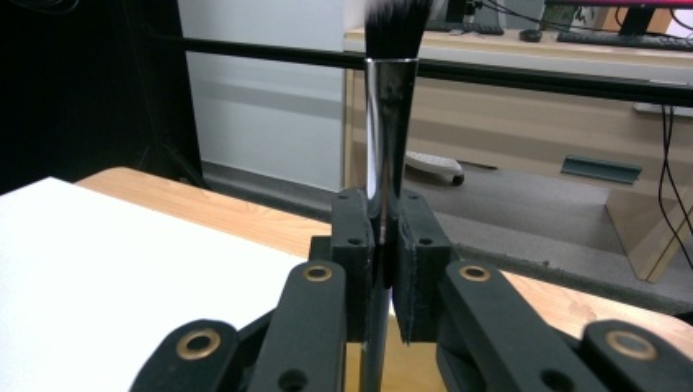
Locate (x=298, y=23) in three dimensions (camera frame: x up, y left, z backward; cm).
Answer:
(62.9, 17.3, -129.5)

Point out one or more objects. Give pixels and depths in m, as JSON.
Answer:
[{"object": "slim makeup brush", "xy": [388, 123], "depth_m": 0.077}]

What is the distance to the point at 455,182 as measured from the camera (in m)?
1.852

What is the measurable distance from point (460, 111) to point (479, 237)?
529 millimetres

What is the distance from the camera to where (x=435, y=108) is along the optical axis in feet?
4.241

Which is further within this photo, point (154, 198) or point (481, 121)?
point (481, 121)

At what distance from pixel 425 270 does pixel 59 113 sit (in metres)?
1.532

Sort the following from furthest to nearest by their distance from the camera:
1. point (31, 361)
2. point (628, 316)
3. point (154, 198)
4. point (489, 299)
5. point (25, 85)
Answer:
point (25, 85), point (154, 198), point (628, 316), point (31, 361), point (489, 299)

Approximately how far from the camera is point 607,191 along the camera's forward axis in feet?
5.896

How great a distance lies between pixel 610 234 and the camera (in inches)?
58.48

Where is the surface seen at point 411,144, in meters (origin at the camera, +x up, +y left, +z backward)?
(0.202, -0.259, -1.408)

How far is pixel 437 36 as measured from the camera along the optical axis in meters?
1.227

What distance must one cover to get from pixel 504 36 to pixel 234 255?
1256 mm

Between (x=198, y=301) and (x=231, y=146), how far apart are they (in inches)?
59.66

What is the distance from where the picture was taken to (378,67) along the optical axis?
7.2cm

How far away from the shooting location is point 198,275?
0.350 metres

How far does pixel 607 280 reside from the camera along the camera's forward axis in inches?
49.23

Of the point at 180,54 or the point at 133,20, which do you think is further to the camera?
the point at 180,54
